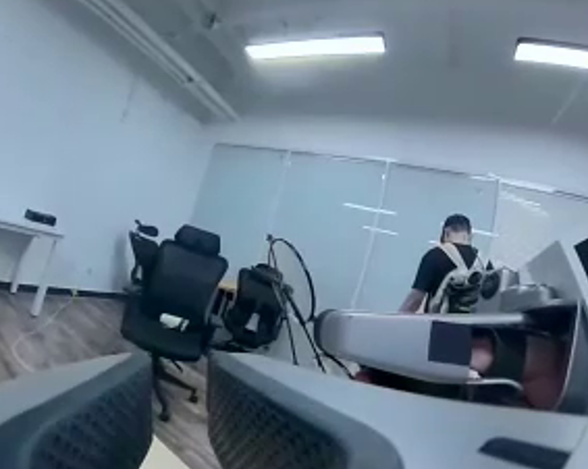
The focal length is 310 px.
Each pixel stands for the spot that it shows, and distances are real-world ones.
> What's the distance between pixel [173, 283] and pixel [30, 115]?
About 2.04 metres apart.
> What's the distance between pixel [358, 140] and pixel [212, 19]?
About 2.13 metres apart.
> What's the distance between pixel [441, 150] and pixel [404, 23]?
About 1.41 metres apart.
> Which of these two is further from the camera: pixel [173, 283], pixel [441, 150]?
Pixel [441, 150], by depth.
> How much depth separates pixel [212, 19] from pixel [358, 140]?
Approximately 1.22 metres.
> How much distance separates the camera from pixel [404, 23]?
It's roughly 3.10 metres from the lens.
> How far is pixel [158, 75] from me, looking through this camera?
Roughly 3.37 metres from the viewpoint.
